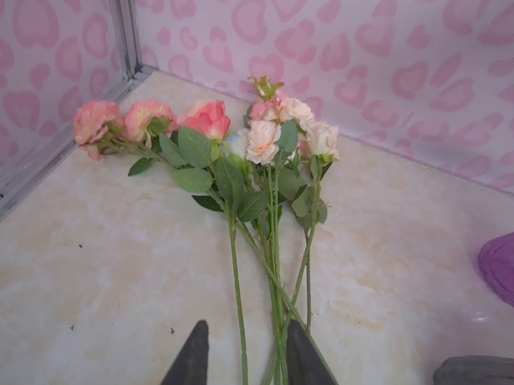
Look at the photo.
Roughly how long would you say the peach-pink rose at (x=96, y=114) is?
It comes to about 66 millimeters.
